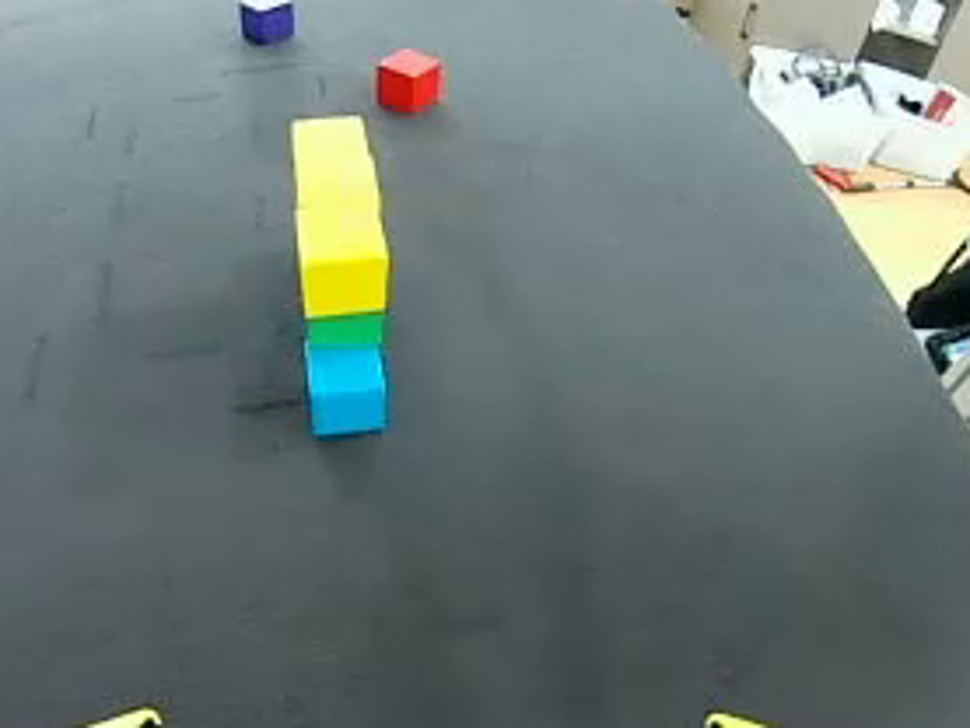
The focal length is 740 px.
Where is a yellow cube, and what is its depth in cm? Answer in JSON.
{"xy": [337, 239], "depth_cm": 25.5}
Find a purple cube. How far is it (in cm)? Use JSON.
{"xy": [267, 19], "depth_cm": 47.8}
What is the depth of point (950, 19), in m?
1.575
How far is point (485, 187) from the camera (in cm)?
41.4
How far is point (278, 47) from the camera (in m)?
0.494
